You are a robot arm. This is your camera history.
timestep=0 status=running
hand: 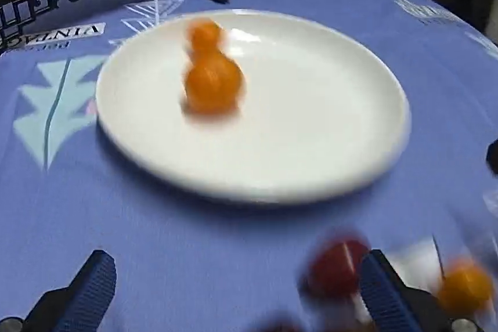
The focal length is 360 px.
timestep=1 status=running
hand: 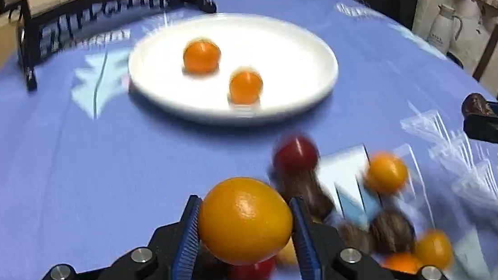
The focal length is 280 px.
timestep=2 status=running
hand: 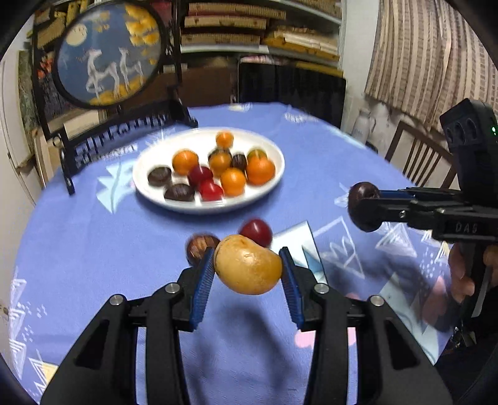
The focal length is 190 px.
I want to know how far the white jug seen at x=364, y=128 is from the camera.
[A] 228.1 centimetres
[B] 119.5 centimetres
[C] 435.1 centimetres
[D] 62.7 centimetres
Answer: B
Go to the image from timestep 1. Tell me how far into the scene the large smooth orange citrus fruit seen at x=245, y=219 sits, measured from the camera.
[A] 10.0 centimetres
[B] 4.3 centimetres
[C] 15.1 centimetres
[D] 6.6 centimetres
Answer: A
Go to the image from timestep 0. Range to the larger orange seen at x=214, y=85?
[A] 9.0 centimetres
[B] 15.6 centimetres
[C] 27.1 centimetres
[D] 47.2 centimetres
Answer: C
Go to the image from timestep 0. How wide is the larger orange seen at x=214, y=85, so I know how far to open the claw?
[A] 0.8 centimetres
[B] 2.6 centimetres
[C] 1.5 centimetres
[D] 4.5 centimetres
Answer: D
